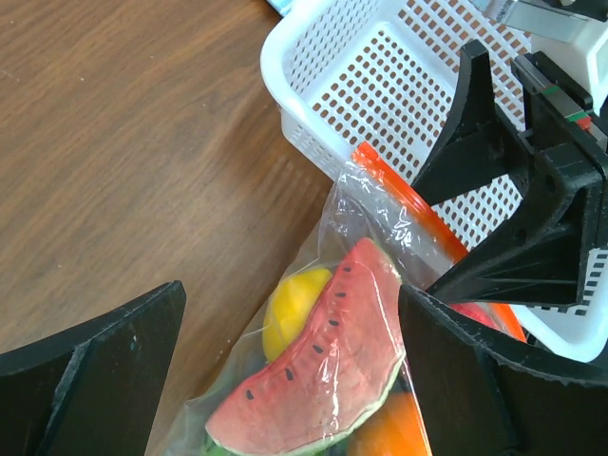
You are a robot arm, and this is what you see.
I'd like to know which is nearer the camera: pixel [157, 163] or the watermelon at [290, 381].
The watermelon at [290, 381] is closest.
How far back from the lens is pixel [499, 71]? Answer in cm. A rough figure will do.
The depth is 37 cm.
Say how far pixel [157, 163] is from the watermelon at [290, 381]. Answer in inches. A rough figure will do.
About 8 in apart.
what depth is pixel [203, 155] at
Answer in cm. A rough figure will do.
Roughly 31 cm from the viewpoint.
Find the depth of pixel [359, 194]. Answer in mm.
Roughly 236 mm from the viewpoint.
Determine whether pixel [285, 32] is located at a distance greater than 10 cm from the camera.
Yep.
